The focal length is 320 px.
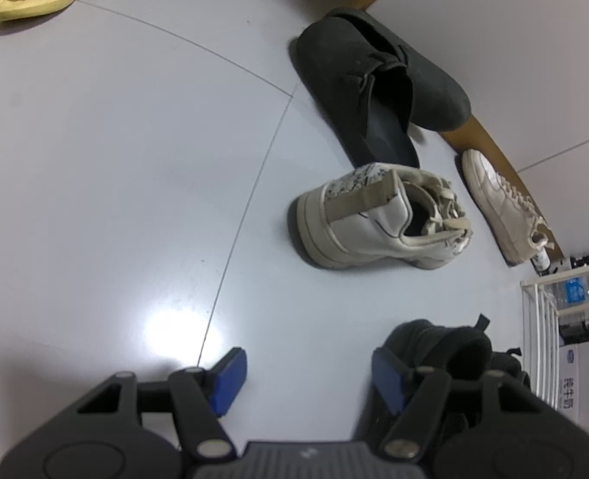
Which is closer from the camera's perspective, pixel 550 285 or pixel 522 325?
pixel 522 325

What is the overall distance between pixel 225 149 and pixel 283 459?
29.7 cm

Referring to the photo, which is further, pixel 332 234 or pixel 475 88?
pixel 475 88

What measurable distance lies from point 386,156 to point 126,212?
1.059 ft

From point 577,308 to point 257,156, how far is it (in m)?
0.971

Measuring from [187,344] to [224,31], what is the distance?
400 millimetres

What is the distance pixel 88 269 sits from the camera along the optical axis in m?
0.203

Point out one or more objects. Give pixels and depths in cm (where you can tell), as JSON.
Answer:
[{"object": "white wire rack", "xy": [570, 341]}, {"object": "black sneaker", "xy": [440, 354], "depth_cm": 25.7}, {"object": "white sneaker", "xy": [376, 220], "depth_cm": 25.7}]

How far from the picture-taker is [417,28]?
1.386 ft

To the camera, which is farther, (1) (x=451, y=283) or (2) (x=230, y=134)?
(1) (x=451, y=283)

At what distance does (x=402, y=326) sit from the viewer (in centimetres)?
34.4

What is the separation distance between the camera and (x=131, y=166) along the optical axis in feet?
0.812

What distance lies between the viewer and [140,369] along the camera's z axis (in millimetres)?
200

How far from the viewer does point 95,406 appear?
6.6 cm

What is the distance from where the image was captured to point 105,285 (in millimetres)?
207

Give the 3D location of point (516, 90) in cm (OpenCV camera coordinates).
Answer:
(40.5, -29.5, 44.1)

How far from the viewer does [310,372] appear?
0.273m

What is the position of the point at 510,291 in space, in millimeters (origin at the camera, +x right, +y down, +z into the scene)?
(493, 105, 598)
